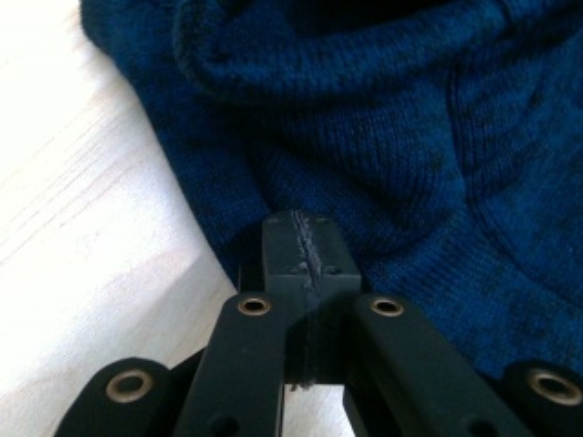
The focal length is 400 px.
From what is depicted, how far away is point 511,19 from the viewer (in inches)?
3.90

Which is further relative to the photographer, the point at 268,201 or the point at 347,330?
the point at 268,201

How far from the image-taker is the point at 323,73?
8.9 cm

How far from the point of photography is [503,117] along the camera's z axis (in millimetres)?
111

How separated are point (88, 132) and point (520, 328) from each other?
0.432ft

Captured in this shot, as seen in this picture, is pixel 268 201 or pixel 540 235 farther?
pixel 540 235

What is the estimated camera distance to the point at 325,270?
0.257 feet

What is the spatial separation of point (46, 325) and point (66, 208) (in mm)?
33

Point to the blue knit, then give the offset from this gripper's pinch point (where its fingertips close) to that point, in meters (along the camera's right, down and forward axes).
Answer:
(460,164), offset (0.044, -0.022, -0.006)

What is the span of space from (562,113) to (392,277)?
8.7 centimetres

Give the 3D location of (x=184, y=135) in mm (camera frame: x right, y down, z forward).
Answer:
(-27, -21, 97)

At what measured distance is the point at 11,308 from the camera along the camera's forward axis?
0.101m

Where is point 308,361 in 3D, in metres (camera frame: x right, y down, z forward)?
(0.003, 0.029, 0.080)

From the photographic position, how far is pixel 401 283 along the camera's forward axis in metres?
0.099

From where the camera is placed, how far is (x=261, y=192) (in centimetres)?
9.9

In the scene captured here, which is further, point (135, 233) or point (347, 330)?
point (135, 233)

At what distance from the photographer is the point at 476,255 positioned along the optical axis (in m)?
0.108

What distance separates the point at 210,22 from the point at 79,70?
0.056 metres
